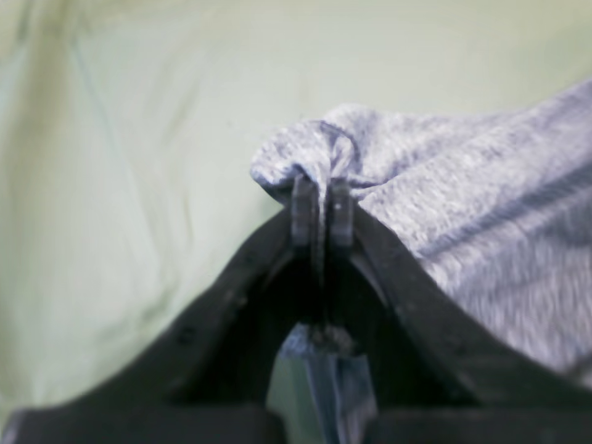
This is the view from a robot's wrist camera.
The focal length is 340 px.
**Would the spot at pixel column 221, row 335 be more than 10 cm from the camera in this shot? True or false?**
false

